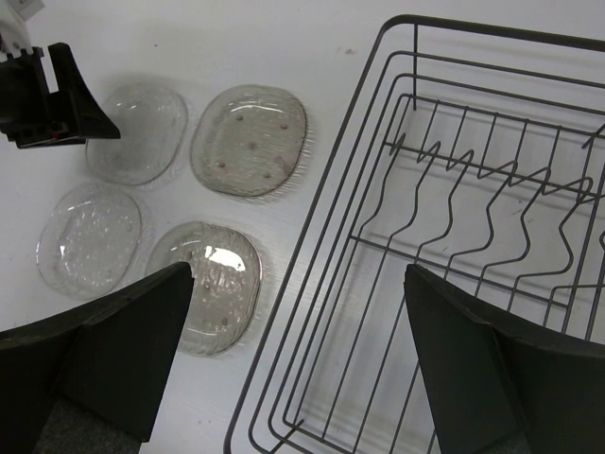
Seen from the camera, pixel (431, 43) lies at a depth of 437 mm.
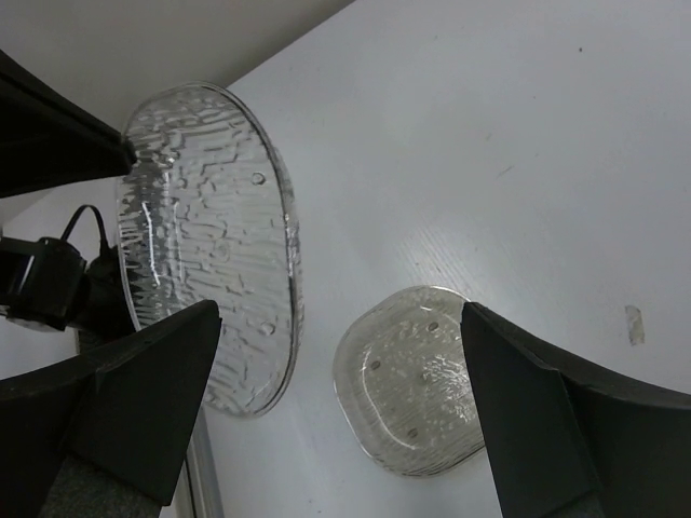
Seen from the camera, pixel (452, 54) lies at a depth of 490 mm.
